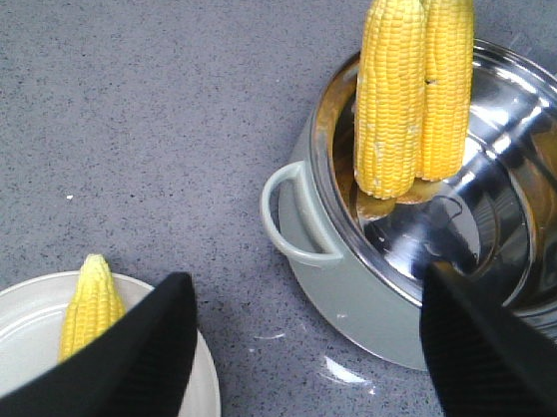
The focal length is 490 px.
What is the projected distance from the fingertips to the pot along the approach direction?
Approx. 26.1 centimetres
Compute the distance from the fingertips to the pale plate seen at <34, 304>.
Approx. 30.8 centimetres
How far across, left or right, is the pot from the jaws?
Right by 18.8 centimetres
